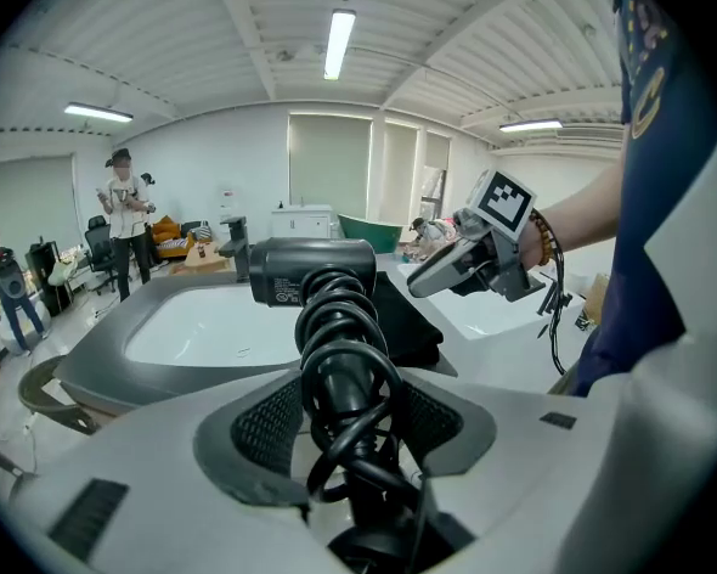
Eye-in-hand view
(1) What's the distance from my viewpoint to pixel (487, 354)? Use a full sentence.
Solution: In this image, the depth of pixel (487, 354) is roughly 2.1 feet.
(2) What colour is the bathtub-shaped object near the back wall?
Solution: It is green on the outside.
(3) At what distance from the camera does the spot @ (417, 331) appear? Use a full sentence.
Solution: The range from the camera to the spot @ (417, 331) is 1.1 feet.
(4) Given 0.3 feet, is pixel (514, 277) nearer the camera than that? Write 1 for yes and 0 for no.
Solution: 0
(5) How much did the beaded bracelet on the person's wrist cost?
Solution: Can't tell from the photo.
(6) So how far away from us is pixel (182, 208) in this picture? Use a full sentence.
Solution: Relative to the camera, pixel (182, 208) sits at a depth of 8.1 feet.
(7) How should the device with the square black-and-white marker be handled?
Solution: Hold it by its grip and avoid covering the marker or tugging on the attached cables.
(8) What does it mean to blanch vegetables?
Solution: Boil briefly, then cool in ice water.
